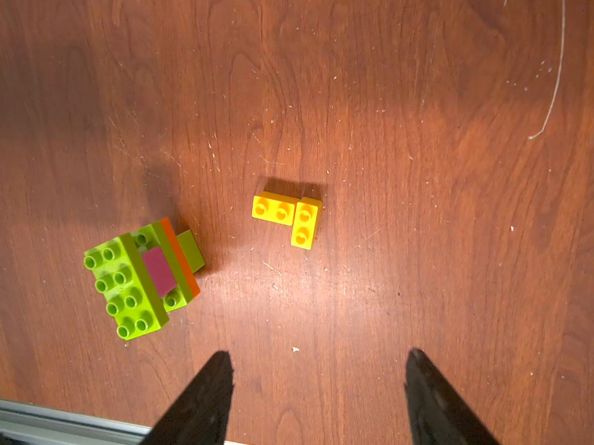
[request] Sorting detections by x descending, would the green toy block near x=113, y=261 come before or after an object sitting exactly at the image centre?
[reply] After.
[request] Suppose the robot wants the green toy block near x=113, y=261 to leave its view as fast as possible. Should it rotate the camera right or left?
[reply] Right.
